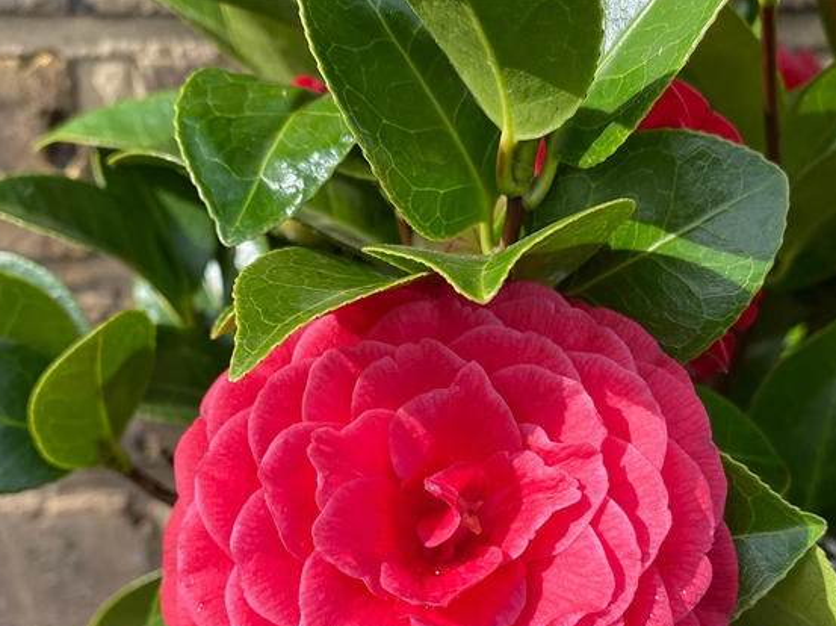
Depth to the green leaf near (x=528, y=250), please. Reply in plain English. The green leaf near (x=528, y=250) sits about 203 millimeters away.
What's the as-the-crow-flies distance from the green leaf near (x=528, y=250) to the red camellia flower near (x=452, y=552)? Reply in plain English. 54 millimeters
